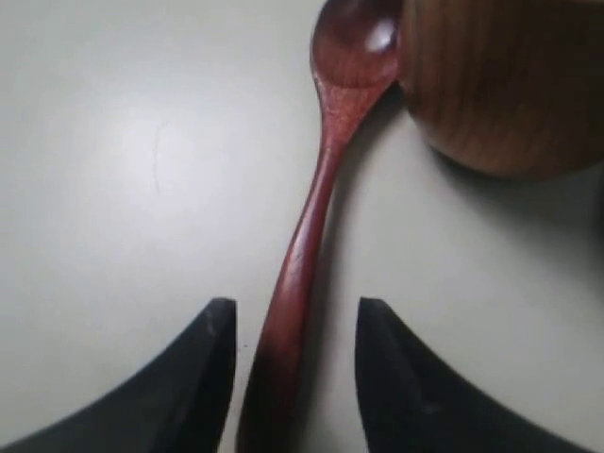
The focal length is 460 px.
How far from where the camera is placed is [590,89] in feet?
0.333

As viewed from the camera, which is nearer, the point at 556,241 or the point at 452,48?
the point at 452,48

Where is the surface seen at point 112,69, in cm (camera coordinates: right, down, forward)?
(-7.8, -5.7, 19.5)

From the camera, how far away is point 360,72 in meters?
0.173

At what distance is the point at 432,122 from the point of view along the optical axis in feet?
0.443

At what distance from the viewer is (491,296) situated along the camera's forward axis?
142 mm

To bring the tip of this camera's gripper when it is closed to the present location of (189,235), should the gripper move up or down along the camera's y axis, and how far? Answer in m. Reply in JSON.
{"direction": "up", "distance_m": 0.022}

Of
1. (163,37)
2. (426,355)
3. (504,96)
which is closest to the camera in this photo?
(426,355)

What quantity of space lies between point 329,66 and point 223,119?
0.149 feet

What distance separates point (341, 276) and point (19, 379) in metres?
0.105

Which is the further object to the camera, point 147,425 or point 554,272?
point 554,272

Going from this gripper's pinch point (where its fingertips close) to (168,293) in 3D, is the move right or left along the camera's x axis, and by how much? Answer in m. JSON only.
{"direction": "left", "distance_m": 0.042}

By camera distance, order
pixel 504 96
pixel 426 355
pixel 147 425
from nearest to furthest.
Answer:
pixel 147 425 < pixel 426 355 < pixel 504 96

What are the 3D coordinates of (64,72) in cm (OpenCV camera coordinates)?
(-9.9, -5.7, 19.7)

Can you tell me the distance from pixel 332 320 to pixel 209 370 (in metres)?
0.062

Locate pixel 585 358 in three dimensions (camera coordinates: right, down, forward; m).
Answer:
(0.080, 0.043, 0.132)

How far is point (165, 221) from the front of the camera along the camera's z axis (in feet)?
0.535

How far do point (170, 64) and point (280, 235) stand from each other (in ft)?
0.298

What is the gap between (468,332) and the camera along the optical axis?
138mm

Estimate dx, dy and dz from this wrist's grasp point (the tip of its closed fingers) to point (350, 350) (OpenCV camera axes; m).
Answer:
(0.016, 0.011, 0.019)

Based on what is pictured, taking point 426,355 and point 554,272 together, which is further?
point 554,272

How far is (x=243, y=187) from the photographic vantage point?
166 millimetres

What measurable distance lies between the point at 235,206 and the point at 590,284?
114 millimetres

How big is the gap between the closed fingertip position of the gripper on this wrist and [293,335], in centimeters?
1.2

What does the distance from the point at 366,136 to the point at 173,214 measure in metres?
0.075

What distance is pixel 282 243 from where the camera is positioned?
6.12 inches

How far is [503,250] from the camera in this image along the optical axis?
147 mm
